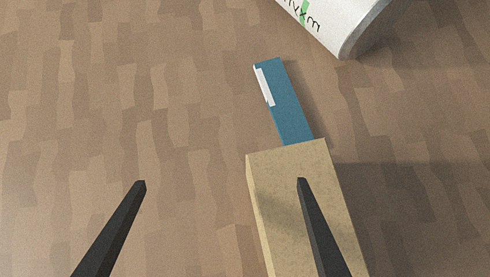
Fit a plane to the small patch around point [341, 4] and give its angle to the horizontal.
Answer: Approximately 54°.
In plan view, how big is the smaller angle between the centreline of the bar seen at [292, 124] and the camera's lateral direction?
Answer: Approximately 72°.
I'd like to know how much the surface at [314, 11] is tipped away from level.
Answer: Approximately 79°.
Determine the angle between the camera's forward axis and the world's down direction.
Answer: Approximately 18°.
